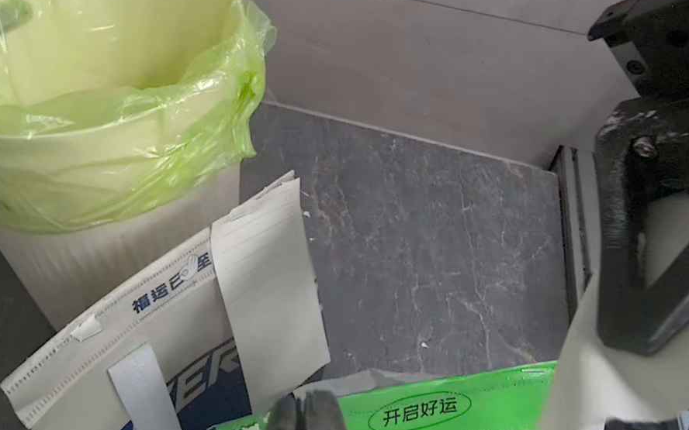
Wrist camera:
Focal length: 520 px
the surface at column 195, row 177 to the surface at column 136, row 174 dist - 48mm
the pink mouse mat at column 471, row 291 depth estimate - no pink mouse mat visible
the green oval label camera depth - 265mm
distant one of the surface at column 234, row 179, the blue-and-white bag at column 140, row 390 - the surface at column 234, row 179
